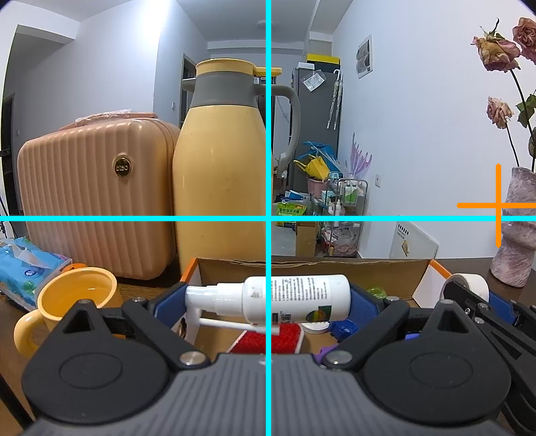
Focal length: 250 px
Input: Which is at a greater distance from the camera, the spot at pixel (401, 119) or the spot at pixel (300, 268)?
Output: The spot at pixel (401, 119)
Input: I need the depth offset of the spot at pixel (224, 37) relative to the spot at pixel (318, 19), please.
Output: 996 millimetres
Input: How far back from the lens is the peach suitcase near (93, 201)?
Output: 287 millimetres
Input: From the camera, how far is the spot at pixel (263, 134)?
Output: 312 millimetres
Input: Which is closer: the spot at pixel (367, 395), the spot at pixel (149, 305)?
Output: The spot at pixel (367, 395)
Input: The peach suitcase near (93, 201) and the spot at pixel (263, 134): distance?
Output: 251 millimetres
